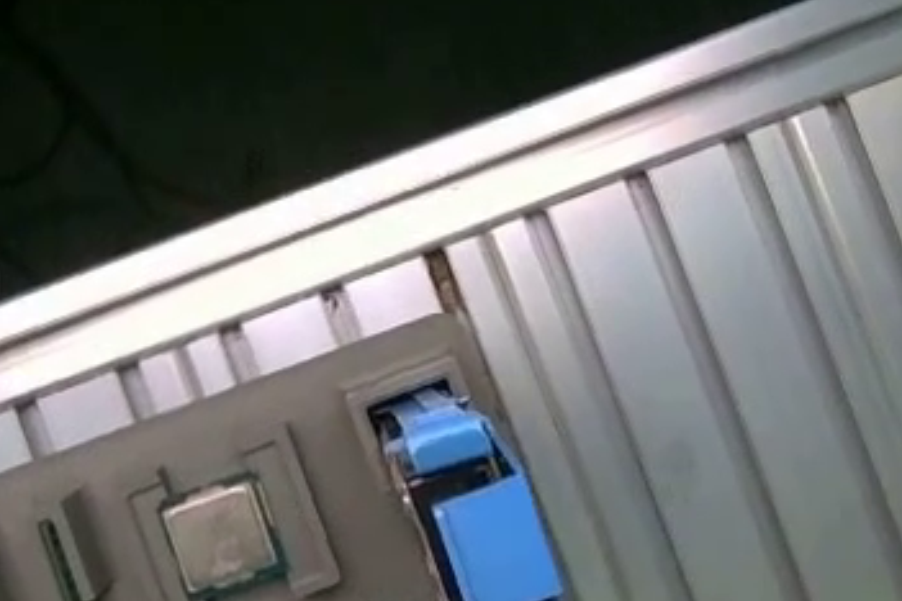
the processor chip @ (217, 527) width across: 3 centimetres
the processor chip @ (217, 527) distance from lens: 35 centimetres
